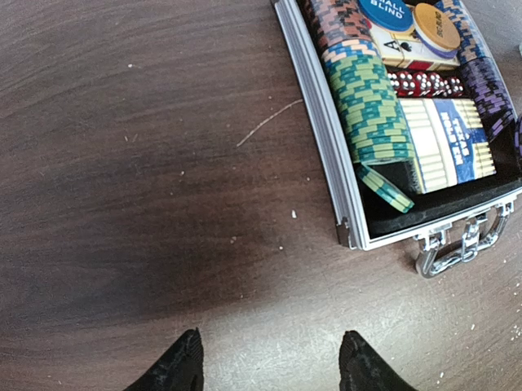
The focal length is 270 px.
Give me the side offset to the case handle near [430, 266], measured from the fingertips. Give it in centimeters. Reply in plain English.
Relative to the jaws, the side-to-side position of the case handle near [430, 266] is 10.8 cm right.
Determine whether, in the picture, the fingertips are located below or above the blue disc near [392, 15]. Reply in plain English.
In the picture, the fingertips are below the blue disc near [392, 15].
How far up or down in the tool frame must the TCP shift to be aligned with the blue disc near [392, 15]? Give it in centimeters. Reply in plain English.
The up/down move of the end effector in its own frame that lines it up with the blue disc near [392, 15] is 15.1 cm up.
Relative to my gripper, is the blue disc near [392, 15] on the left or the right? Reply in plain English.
For alignment with the blue disc near [392, 15], the direction of travel is right.
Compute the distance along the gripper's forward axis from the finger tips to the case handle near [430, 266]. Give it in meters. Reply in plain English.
The approach depth from the fingertips to the case handle near [430, 266] is about 0.066 m.
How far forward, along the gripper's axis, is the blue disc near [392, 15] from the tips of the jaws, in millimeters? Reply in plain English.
The gripper's remaining advance to be level with the blue disc near [392, 15] is 142 mm.
